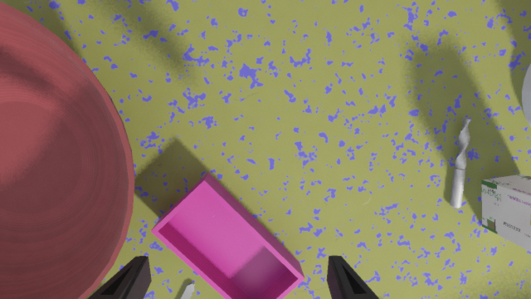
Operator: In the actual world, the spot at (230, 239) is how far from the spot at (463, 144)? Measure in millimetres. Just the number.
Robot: 192
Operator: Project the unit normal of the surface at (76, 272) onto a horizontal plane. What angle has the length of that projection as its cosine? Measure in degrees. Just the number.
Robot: 29
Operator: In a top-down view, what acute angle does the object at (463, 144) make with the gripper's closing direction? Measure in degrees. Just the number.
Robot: 89
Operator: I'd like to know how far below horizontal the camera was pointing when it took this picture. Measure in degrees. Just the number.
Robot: 80
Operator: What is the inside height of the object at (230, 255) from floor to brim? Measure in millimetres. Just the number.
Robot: 20
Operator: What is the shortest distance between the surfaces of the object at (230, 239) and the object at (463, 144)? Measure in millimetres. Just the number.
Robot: 128
